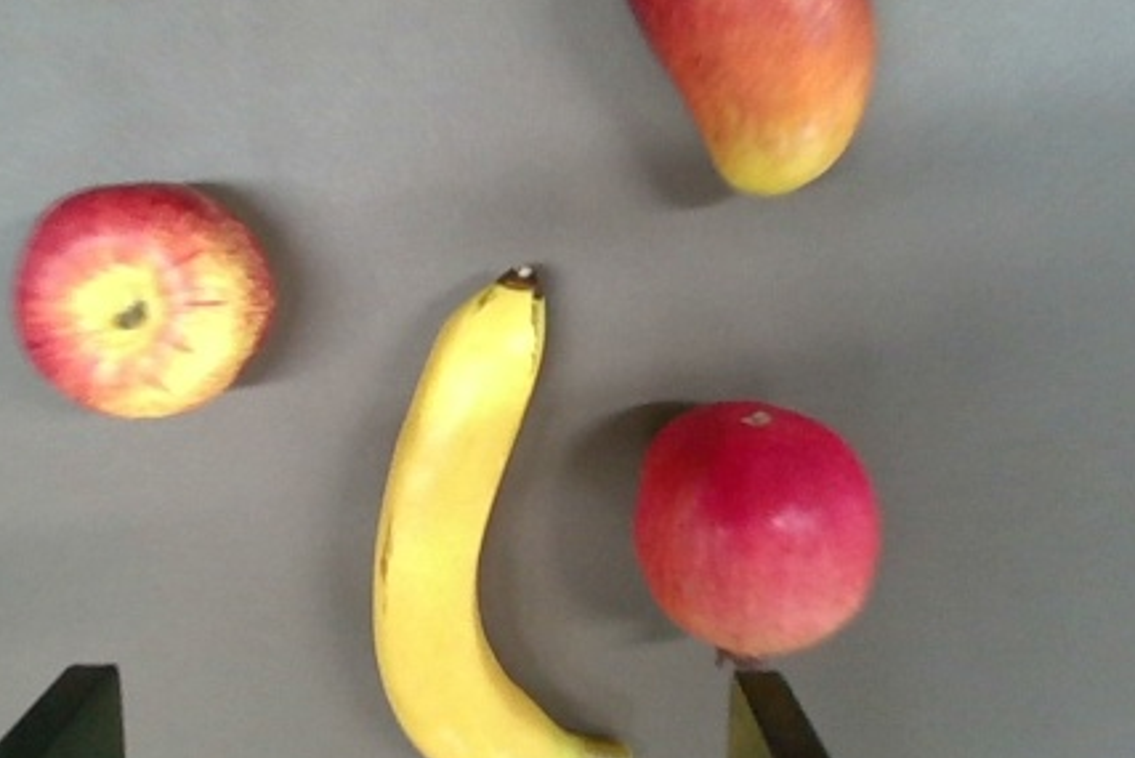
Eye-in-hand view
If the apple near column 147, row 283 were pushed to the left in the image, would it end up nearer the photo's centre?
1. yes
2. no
2
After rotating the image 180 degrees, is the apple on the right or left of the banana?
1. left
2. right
2
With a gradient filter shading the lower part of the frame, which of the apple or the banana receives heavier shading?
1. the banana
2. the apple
1
